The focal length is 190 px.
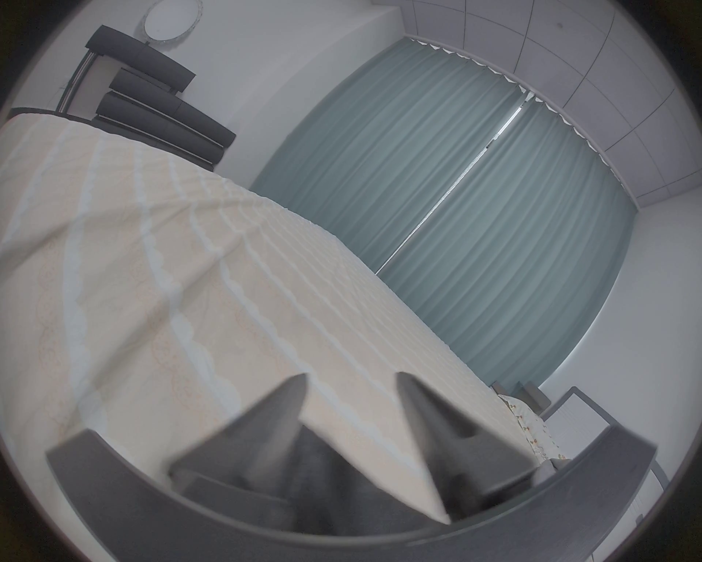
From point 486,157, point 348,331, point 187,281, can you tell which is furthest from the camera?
point 486,157

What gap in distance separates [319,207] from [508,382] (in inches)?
84.74

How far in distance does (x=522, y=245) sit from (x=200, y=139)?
104.47 inches

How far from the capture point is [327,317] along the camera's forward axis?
0.912ft

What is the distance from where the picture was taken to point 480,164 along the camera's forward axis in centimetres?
114.8

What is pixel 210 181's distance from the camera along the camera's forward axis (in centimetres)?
33.6

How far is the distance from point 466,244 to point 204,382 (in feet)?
4.92

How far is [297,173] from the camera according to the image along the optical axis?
1.62 m

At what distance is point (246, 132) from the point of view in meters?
1.33

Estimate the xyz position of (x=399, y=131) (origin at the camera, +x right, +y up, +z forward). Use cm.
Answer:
(41.9, 126.4, 132.4)

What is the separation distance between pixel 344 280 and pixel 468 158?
4.903 feet

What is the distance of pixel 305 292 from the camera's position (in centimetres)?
28.9

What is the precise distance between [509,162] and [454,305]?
124.6 cm

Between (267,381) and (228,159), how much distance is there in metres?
2.09

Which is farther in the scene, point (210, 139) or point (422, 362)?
point (210, 139)

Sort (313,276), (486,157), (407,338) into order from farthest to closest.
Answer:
(486,157) → (407,338) → (313,276)

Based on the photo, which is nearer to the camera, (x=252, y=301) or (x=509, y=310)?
(x=252, y=301)

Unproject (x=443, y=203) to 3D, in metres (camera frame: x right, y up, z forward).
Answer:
(0.688, 0.571, 1.261)

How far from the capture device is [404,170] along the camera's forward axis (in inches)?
52.57

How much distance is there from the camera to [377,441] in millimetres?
144

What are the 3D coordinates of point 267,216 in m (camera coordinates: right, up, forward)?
(-0.217, 0.168, 0.457)

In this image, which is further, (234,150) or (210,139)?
(234,150)

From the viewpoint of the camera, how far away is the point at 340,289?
1.404 feet
